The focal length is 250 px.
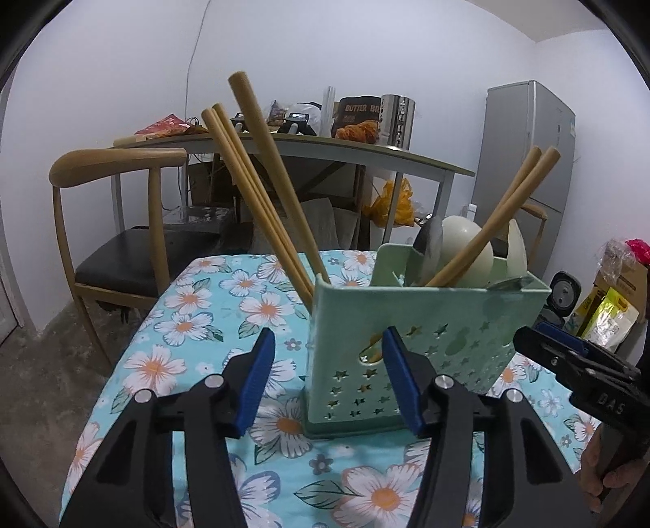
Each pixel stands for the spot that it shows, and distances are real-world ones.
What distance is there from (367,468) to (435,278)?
147mm

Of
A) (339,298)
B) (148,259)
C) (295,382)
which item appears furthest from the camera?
(148,259)

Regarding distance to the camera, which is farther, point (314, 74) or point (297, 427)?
point (314, 74)

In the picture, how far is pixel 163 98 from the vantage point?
1254 mm

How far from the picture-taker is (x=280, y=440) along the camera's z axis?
162 mm

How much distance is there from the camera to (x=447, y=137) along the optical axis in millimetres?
1660

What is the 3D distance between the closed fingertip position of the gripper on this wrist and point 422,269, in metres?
0.071

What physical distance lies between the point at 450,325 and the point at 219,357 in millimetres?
210

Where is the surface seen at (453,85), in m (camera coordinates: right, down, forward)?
(1.076, -1.580, 1.451)

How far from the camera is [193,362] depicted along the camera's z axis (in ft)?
0.692

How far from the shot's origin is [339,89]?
1.534m

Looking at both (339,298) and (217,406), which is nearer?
(217,406)

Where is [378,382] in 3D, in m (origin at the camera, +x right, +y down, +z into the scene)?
(0.034, 0.069, 0.145)

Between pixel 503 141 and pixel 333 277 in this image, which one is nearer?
pixel 333 277

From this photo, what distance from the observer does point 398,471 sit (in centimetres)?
14.0

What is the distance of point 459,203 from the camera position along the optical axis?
1.854 meters

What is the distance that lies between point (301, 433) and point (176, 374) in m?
0.127

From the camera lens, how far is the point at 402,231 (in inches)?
60.96

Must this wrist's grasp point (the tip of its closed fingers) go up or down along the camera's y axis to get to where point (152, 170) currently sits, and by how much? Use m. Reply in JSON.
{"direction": "up", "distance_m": 0.215}

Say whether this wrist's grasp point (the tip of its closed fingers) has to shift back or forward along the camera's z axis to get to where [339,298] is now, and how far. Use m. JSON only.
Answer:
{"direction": "back", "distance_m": 0.021}

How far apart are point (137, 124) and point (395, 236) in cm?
192.3

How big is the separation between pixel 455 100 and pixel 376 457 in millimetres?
2338

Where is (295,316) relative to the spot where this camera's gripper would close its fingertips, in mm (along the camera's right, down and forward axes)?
(-36, 19, 175)

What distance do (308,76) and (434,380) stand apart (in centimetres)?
210.5

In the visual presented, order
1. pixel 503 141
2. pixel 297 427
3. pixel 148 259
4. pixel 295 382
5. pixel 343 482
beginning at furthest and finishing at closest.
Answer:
pixel 503 141, pixel 148 259, pixel 295 382, pixel 297 427, pixel 343 482

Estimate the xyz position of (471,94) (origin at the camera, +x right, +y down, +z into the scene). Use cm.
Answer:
(126.1, -155.0, 146.5)

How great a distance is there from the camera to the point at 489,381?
0.176m
